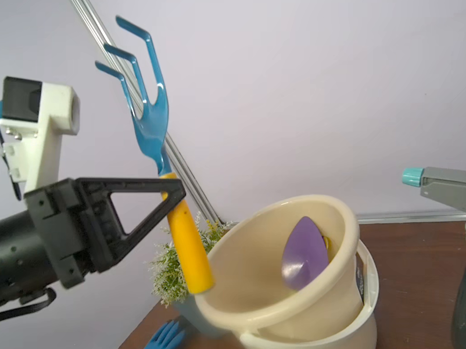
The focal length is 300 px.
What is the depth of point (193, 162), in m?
0.879
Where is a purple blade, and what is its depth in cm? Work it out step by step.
Pixel: (306, 256)
Opposite edges: (281, 272), (321, 235)
Apparent span = √((321 - 281)² + (272 - 235)²) = 54 px
True span ≈ 7.7 cm
Depth = focal length × true span / apparent span = 300 × 7.7 / 54 = 42.8 cm
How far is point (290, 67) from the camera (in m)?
0.550
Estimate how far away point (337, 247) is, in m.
0.385
